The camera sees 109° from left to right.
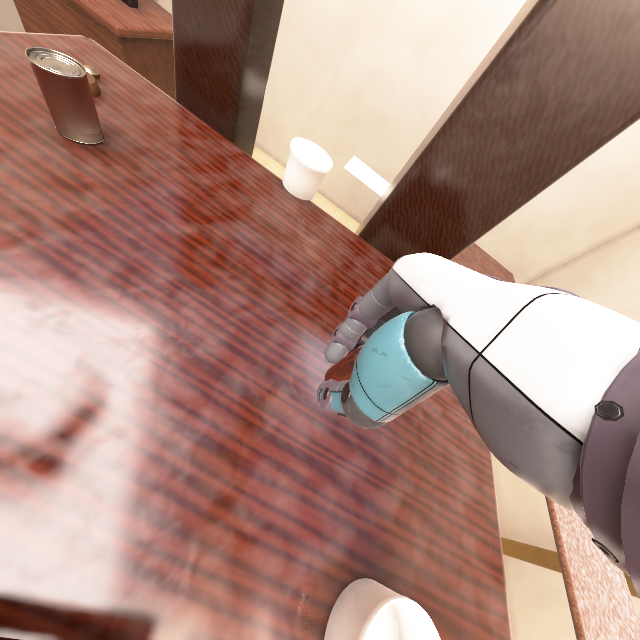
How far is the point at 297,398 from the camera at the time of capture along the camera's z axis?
0.337 metres

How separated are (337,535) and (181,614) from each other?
0.164 meters

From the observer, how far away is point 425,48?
4.391 feet

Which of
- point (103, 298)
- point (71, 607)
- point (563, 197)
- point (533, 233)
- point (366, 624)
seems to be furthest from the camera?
point (533, 233)

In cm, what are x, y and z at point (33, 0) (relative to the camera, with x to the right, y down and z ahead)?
(-114.7, -127.9, 91.3)

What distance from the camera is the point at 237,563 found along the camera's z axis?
231mm

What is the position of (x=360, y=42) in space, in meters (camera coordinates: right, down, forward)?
(0.250, -1.712, 1.407)

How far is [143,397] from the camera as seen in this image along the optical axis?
10.17 inches

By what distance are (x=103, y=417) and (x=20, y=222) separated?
271mm

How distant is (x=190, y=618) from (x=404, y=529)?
26.2 centimetres

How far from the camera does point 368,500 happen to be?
0.315 metres

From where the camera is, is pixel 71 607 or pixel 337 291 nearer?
pixel 71 607

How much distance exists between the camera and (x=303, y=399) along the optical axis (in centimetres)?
34.0

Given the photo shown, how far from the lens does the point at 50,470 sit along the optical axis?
20.6 centimetres

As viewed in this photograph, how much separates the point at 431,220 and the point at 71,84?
28.86 inches

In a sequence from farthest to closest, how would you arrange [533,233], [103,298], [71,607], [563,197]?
[533,233] > [563,197] > [103,298] > [71,607]

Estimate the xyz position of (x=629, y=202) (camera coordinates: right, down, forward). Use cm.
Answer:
(203.6, -77.3, 150.0)

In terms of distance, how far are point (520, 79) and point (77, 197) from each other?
77.0cm

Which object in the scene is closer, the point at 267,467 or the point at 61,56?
the point at 267,467

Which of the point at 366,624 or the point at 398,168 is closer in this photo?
the point at 366,624

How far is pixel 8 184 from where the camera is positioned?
0.297 m

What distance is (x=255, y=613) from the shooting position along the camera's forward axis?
22.1cm
